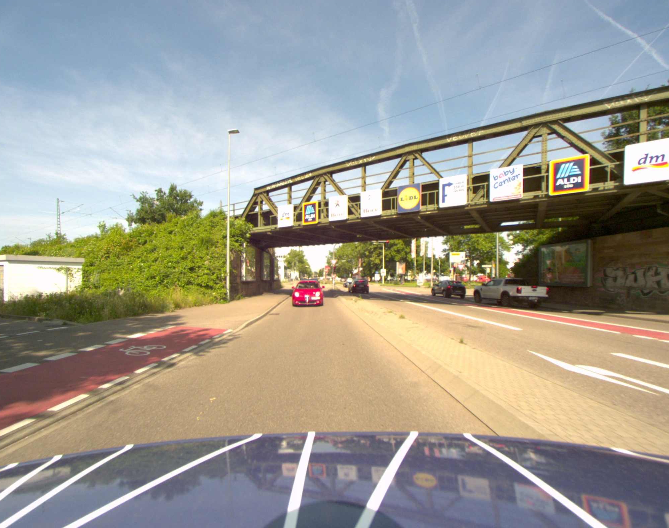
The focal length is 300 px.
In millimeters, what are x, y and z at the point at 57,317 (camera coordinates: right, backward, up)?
(-9429, -9515, -1807)

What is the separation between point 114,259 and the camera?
70.6ft

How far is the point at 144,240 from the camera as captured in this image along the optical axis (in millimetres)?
22760

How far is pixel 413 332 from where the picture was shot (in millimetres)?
8401

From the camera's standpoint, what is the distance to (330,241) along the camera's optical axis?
3061 centimetres

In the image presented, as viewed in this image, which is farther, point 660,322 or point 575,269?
point 575,269

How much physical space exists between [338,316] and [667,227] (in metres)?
17.9

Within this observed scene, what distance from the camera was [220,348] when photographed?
7.33 metres

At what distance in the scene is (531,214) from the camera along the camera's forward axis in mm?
18130

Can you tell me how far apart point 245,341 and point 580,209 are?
18.3 metres

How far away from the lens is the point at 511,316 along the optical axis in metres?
15.5

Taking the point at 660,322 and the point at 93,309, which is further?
the point at 660,322

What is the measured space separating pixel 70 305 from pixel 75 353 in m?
4.36

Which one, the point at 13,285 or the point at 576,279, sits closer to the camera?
the point at 13,285

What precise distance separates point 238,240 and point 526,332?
55.8 feet

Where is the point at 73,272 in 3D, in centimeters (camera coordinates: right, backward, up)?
(-1403, -1519, -47)

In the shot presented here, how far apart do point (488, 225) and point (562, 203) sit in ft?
22.0

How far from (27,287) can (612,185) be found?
2734cm

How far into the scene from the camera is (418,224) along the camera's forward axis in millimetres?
21372

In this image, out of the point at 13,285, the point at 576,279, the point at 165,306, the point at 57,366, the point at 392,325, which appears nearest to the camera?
the point at 57,366

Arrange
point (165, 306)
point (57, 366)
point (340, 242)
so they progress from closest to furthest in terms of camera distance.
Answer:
point (57, 366) → point (165, 306) → point (340, 242)

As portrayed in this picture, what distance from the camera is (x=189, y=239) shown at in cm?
2127

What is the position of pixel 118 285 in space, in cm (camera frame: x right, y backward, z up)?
(-1185, -1564, -120)
